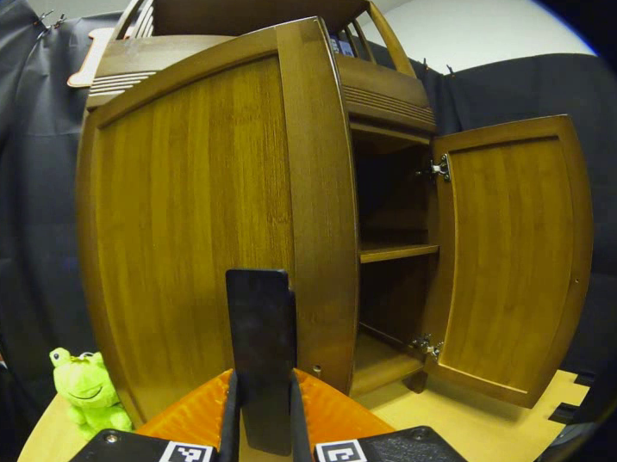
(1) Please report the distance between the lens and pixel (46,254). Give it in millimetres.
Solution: Approximately 436 millimetres.
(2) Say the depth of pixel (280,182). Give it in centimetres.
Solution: Approximately 15.2 centimetres.
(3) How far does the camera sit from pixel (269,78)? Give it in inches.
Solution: Approximately 5.9 inches.
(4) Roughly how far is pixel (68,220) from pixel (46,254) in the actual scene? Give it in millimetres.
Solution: Approximately 113 millimetres.
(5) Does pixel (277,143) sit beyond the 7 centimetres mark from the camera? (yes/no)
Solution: Yes.
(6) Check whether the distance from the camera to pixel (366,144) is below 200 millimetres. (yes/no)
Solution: No.
